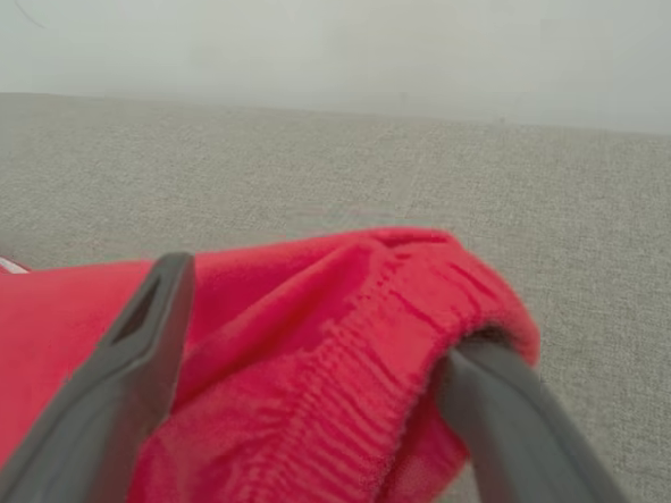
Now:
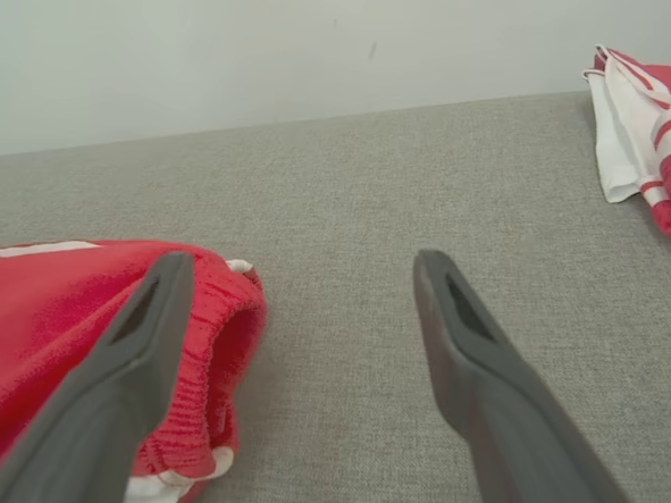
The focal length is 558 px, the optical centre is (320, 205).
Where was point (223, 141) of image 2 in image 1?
[344, 151]
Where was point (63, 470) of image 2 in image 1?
on the gripper
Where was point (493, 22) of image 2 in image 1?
out of view
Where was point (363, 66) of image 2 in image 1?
[529, 47]
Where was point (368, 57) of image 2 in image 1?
[538, 36]
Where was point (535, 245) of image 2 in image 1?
out of view
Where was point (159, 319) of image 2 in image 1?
on the gripper
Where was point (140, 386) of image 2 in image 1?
on the gripper
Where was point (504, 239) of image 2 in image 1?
out of view
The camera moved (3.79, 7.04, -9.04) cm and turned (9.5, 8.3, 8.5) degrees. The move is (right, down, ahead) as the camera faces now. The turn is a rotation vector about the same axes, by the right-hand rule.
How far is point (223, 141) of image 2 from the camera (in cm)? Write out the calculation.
In image 1: (344, 151)
Lens distortion: small
Corrected for the turn = (344, 151) rotated by (-9.5, -8.3, -8.5) degrees = (262, 247)
Shift in y = 247 - 141 = 106 px
Pixels from centre = 247 - 205 = 42 px
Depth = (focal length * move down - pixels from centre * move ahead) / shift = (558 * 7.04 - 42 * (-9.04)) / 106 = (3928.32 - (-379.68)) / 106 = 4308 / 106 = 40.6 cm
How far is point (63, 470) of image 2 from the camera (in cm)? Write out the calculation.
In image 1: it moves with the camera, so can't triangulate
Depth: about 6.3 cm
